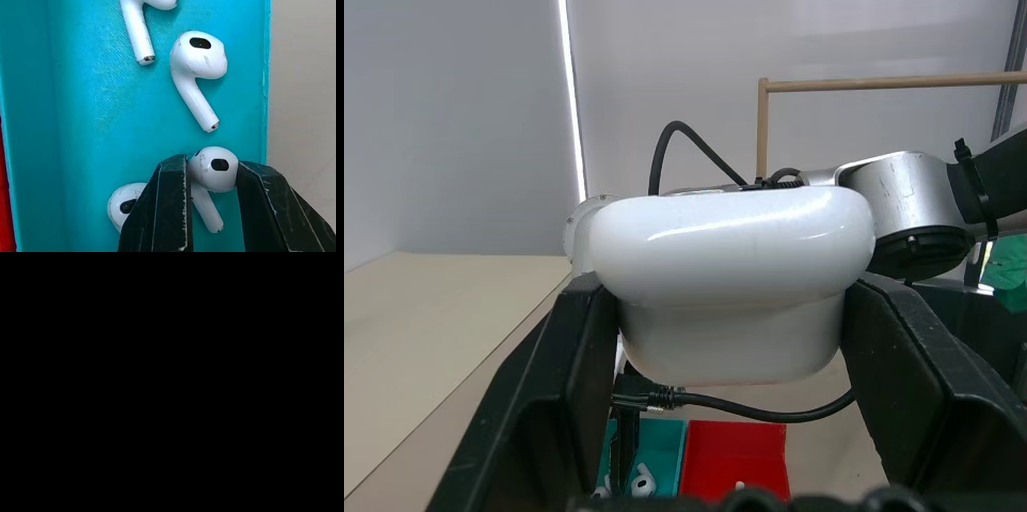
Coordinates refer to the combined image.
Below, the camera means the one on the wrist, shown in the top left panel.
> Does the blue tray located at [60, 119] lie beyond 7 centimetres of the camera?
yes
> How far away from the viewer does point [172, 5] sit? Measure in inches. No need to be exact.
4 inches
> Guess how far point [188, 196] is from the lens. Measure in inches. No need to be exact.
3 inches
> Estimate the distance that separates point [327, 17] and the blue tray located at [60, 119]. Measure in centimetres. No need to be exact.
10 centimetres
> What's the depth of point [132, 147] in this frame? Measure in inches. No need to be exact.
4 inches
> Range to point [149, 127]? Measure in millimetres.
113 millimetres
